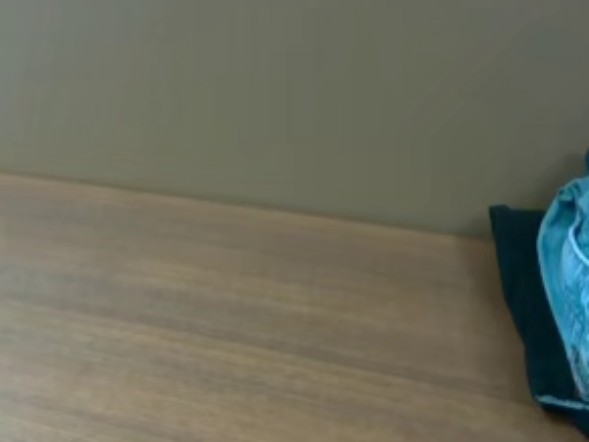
Question: Work out how far the surface at <19, 396> is from the camera's viewpoint. Report lengths in cm. Roughly is fine.
Answer: 38

Question: Between the surface at <314, 86> and the surface at <280, 363>, what's the distance? Report lengths in cm. Roughly is fine.
Answer: 27

Question: Taking the surface at <417, 398> as the closer one, how much farther is the surface at <490, 157>? Report lengths in cm. Roughly is fine.
Answer: 18

Question: Is the surface at <280, 363> less than 99 centimetres from the camera? Answer yes or no.
Answer: Yes

Question: please estimate depth for the surface at <140, 155>
Report lengths in cm. Roughly is fine.
Answer: 67

Question: Work out how far the surface at <314, 86> is from the camera's viewpoint. Report lengths in cm. Roughly is fine.
Answer: 60

Question: What's the distance from my viewpoint to the surface at <316, 217>? Report lengths in cm. Roughly is fine.
Answer: 64

